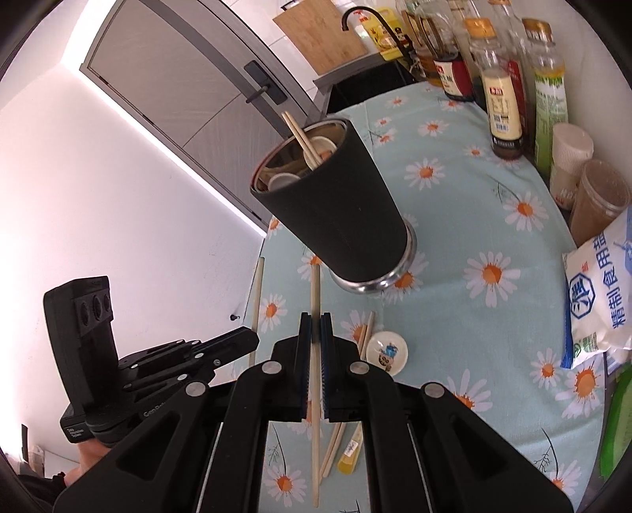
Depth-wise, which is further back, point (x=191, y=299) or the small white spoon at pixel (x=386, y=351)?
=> point (x=191, y=299)
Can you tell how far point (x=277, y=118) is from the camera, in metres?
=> ~1.11m
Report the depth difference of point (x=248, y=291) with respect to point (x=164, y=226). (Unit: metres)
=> ~0.50m
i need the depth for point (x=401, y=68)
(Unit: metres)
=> ~0.71m
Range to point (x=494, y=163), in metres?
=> ~0.25m
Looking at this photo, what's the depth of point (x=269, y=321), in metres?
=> ~0.34m
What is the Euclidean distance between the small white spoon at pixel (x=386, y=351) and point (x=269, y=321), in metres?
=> ~0.18m
